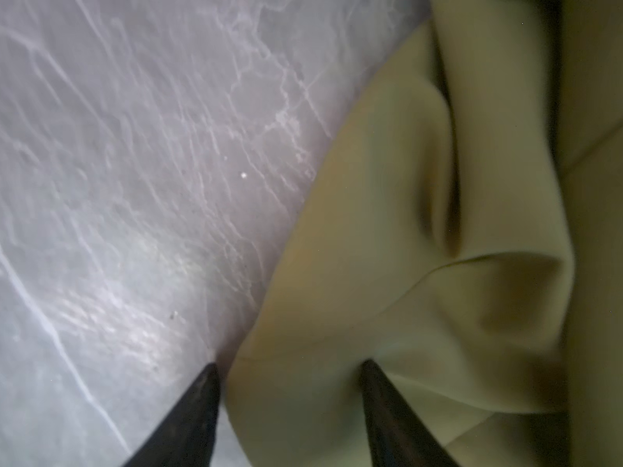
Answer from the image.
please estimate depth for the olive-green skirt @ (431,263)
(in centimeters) 9.5
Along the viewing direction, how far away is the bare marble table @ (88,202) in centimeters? 8.1
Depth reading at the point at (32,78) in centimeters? 7.4
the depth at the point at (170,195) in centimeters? 8.7
